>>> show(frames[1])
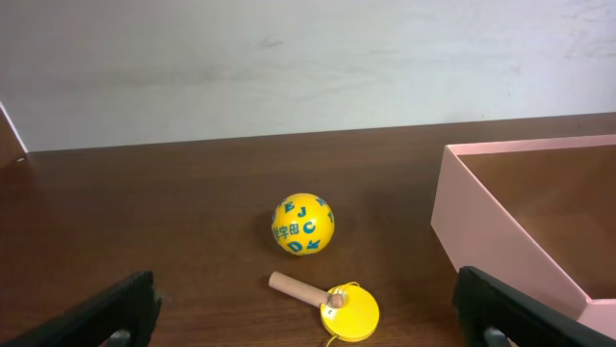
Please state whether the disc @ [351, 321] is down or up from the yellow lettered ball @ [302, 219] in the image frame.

down

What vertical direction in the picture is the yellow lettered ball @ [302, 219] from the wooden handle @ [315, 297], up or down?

up

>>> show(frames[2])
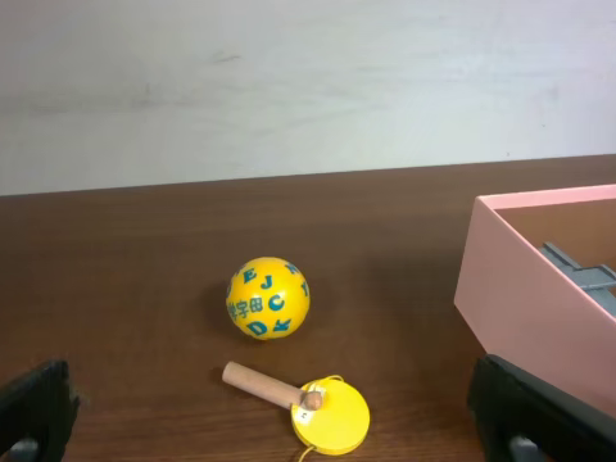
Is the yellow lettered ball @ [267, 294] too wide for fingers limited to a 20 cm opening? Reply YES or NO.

NO

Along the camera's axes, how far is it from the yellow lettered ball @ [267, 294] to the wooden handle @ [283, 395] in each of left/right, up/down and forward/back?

1.2 cm right / 6.0 cm down / 4.5 cm back

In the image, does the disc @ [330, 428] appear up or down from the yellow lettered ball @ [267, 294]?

down

